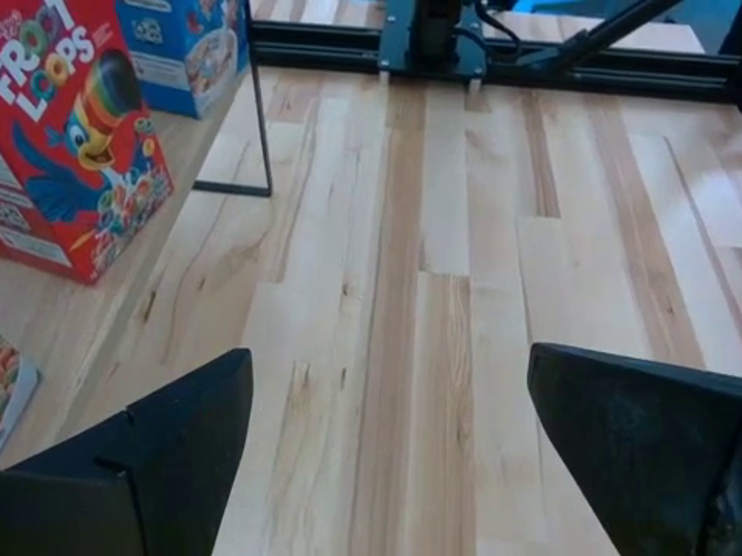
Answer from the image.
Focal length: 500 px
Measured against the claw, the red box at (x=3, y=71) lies left.
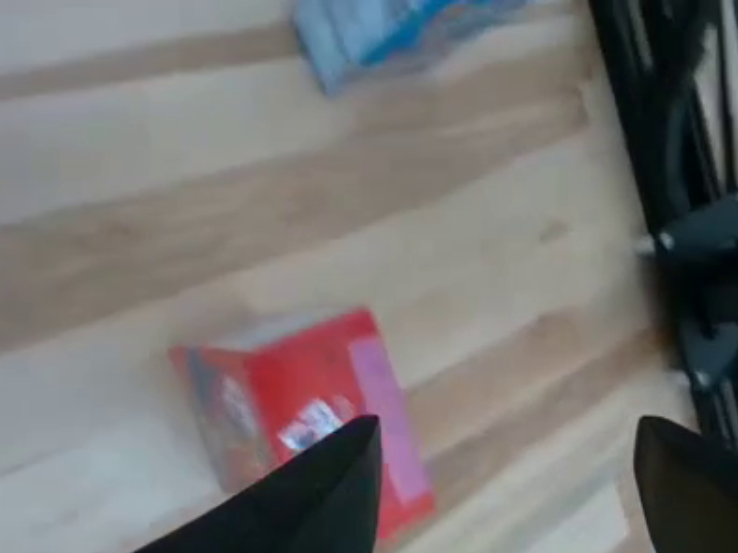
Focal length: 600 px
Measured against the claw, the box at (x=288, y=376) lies left.
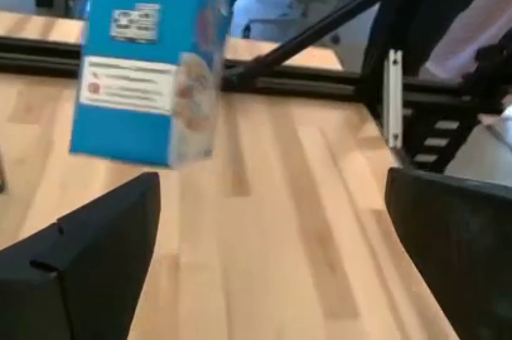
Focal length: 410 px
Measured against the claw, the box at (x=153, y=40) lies left.
